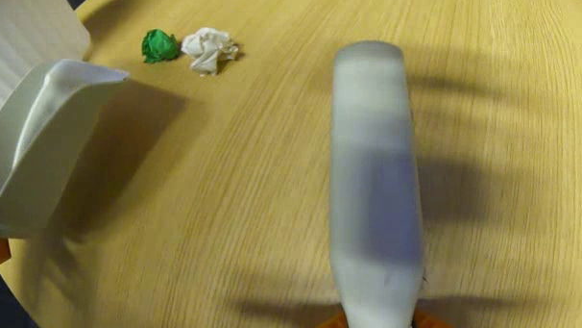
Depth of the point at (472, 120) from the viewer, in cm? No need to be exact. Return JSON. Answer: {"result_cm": 16}
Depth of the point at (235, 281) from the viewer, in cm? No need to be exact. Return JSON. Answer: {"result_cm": 17}
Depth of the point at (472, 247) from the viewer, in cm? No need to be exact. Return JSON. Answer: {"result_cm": 13}
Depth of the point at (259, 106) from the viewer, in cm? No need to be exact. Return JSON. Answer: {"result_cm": 20}
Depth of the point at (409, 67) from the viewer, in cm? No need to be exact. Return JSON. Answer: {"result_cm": 18}
